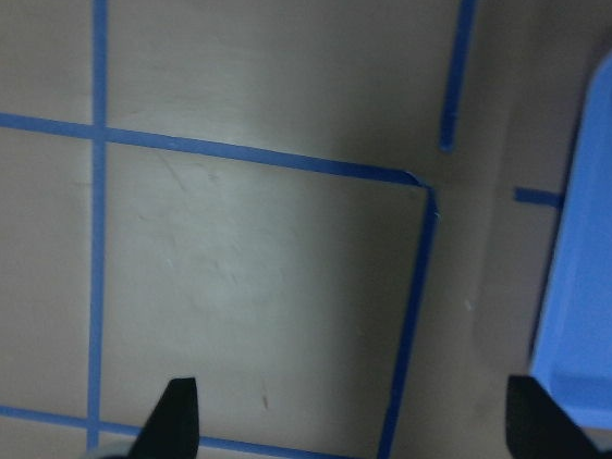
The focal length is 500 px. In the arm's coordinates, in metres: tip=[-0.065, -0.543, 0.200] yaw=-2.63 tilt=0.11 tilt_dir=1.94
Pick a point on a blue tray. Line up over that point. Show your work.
Blue tray: at (597, 360)
Spot straight below the gripper: (338, 214)
Gap right in the picture ≈ 0.200 m
Gap up in the picture ≈ -0.122 m
Picture right, in the arm's axes = (cos(yaw), sin(yaw)) = (cos(-2.63), sin(-2.63)) = (-0.872, -0.490)
Picture up, in the arm's axes = (-sin(yaw), cos(yaw)) = (0.490, -0.872)
Move = gap right × picture right + gap up × picture up = 0.200 × (-0.872, -0.490) + (-0.122) × (0.490, -0.872) = (-0.234, 0.008) m
New position = tip + move = (-0.065, -0.543) + (-0.234, 0.008) = (-0.299, -0.535) m
Length of the move = √((-0.234)² + 0.008²) = 0.234 m
Lined up before moving (within 0.02 m)? 0.234 ≥ 0.02, so no
